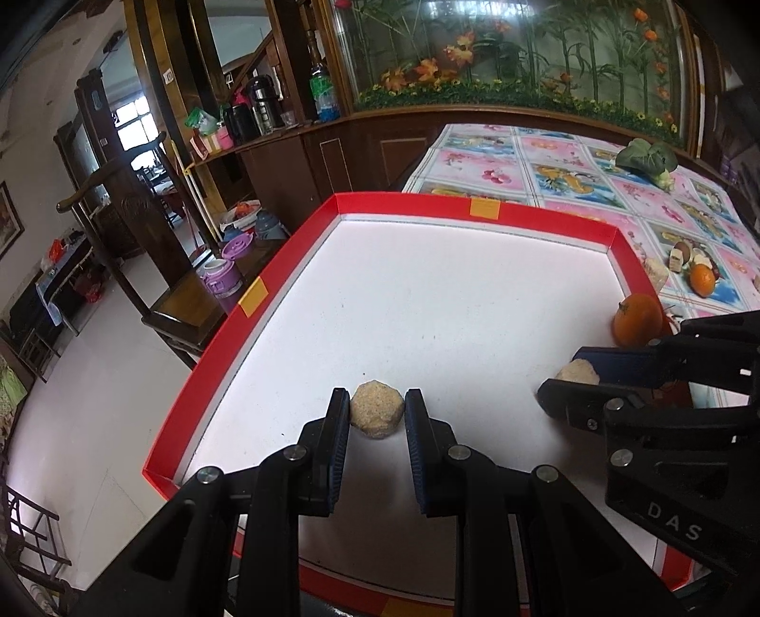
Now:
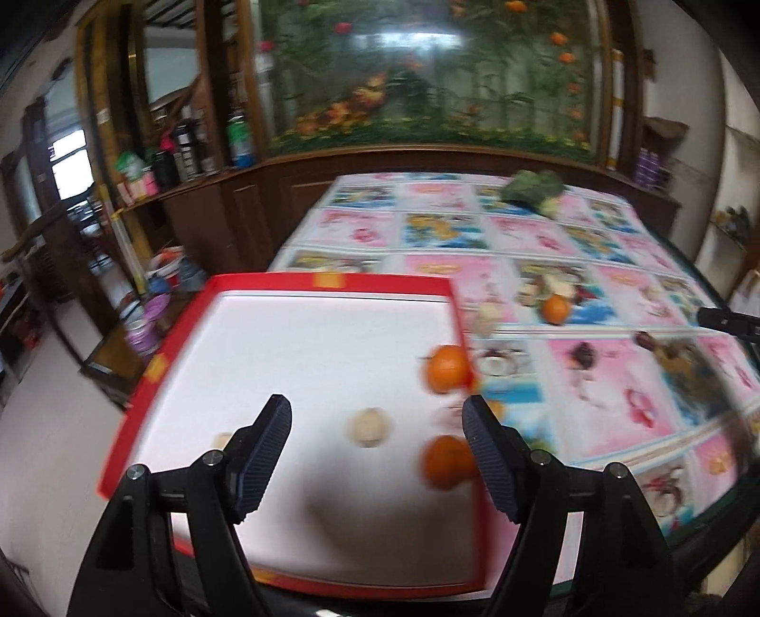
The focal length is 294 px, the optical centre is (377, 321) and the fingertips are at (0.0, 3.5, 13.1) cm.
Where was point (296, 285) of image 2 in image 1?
[439, 210]
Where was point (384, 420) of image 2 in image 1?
[596, 374]
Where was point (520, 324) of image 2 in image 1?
[674, 290]
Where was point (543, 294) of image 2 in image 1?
[687, 262]
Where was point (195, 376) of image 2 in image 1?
[304, 311]
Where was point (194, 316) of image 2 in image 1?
[306, 238]
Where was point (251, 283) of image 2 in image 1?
[381, 205]
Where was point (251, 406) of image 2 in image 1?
[392, 350]
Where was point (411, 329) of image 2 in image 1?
[585, 276]
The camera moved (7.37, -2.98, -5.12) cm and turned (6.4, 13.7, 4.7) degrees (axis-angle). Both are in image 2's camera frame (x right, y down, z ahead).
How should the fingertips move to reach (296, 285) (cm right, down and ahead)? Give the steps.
In image 1: (439, 210)
Lens distortion: too large to triangulate
Depth by eye ≈ 29.4 cm
Right of the camera ≈ -8.4 cm
Down from the camera ≈ -3.7 cm
Offset = (right, down, depth) - fingertips = (-8.4, -3.7, 29.4) - (0.0, 3.5, 13.1) = (-8.4, -7.2, 16.3) cm
If I closed now, would that point be between the fingertips? no
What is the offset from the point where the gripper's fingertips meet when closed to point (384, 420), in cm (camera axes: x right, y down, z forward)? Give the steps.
In image 1: (596, 374)
Lens distortion: too large to triangulate
Depth by eye ≈ 18.2 cm
Right of the camera ≈ 0.5 cm
Down from the camera ≈ 6.4 cm
Offset = (right, down, depth) - fingertips = (0.5, 6.4, 18.2) - (0.0, 3.5, 13.1) = (0.5, 2.9, 5.1) cm
If I closed now, would that point be between the fingertips? no
